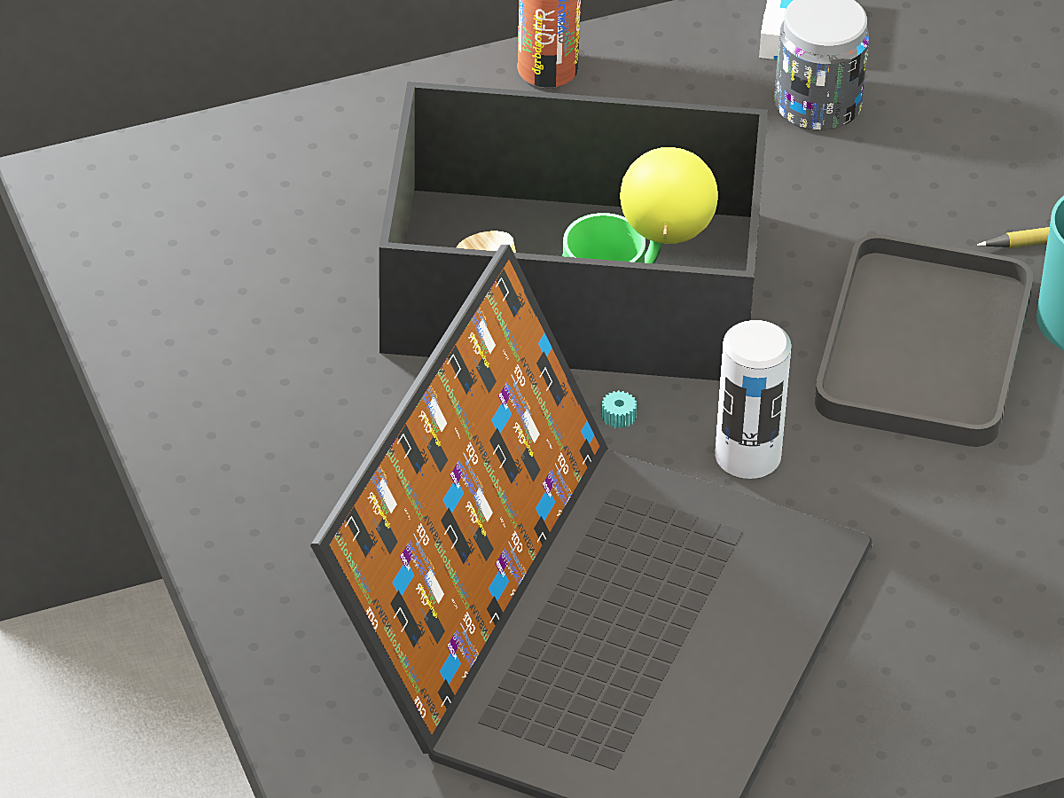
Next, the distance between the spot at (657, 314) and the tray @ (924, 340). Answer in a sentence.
A straight line from the spot at (657, 314) to the tray @ (924, 340) would be 24 cm long.
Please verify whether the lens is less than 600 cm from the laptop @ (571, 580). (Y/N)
Y.
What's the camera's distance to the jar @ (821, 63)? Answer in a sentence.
From where the picture was taken, the jar @ (821, 63) is about 362 cm away.
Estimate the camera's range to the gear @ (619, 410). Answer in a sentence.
The distance between the lens and the gear @ (619, 410) is 342 cm.
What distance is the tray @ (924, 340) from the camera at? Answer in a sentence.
From the lens, the tray @ (924, 340) is about 350 cm away.
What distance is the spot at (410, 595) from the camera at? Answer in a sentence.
The range from the camera to the spot at (410, 595) is 316 cm.
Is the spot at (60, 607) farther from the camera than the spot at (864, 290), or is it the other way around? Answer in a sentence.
Given the spot at (60, 607) and the spot at (864, 290), the farther one from the lens is the spot at (60, 607).
